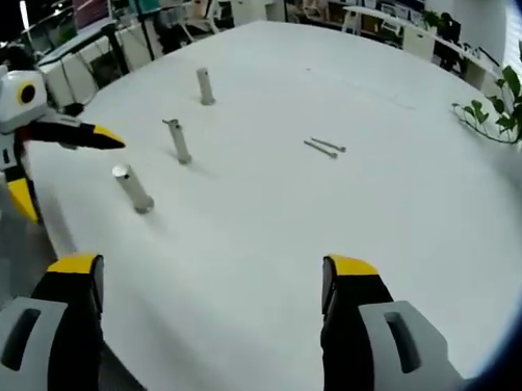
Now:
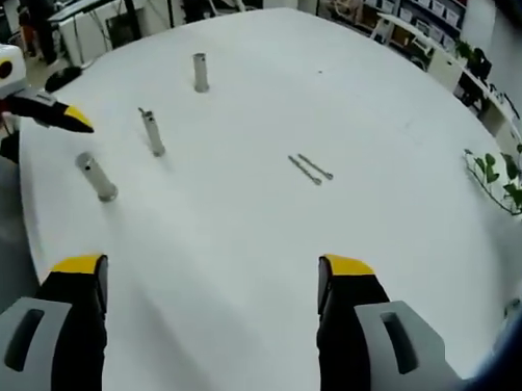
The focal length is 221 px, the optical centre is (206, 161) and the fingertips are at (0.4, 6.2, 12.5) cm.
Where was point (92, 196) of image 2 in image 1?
[127, 209]
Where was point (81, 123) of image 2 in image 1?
[112, 139]
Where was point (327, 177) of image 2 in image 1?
[340, 150]
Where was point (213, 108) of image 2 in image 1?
[222, 116]
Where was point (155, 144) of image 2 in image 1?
[181, 152]
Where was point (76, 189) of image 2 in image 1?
[109, 205]
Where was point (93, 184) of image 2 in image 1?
[129, 196]
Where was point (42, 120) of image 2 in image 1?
[68, 142]
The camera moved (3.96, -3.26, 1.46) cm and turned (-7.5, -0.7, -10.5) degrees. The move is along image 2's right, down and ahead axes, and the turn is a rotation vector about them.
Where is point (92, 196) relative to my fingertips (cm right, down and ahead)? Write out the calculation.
In image 1: (127, 209)
Lens distortion: too large to triangulate
Depth by eye: about 24.0 cm
Right of the camera: about -13.8 cm
Down from the camera: about 4.2 cm
Offset = (right, down, depth) - fingertips = (-13.8, 4.2, 24.0) - (0.4, 6.2, 12.5) = (-14.2, -2.0, 11.5) cm
Between the fingers? no
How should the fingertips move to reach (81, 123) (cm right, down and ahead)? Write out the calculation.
In image 1: (112, 139)
Lens distortion: too large to triangulate
Depth by eye: about 24.3 cm
Right of the camera: about -15.6 cm
Down from the camera: about -4.8 cm
Offset = (right, down, depth) - fingertips = (-15.6, -4.8, 24.3) - (0.4, 6.2, 12.5) = (-16.0, -11.0, 11.8) cm
Between the fingers? no
